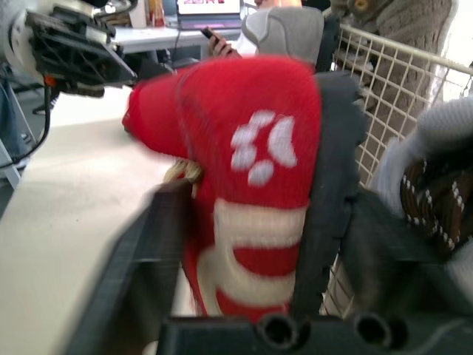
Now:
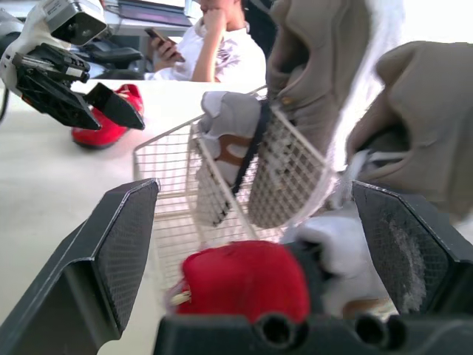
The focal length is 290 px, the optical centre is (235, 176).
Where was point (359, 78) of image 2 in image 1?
out of view
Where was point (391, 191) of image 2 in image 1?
on the gripper
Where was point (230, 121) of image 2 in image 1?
[282, 42]
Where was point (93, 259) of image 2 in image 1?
on the gripper
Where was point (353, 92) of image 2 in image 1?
out of view
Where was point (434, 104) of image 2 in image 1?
out of view
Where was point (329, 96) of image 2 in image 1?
out of view
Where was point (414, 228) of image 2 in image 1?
on the gripper
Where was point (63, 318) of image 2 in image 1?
on the gripper
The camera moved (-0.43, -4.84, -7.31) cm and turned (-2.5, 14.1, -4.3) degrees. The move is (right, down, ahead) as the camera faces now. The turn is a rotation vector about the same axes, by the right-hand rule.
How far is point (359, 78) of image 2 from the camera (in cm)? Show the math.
In image 1: out of view, so can't triangulate
Depth ≈ 23.6 cm
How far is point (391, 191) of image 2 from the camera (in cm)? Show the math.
In image 1: it moves with the camera, so can't triangulate
Depth ≈ 8.0 cm
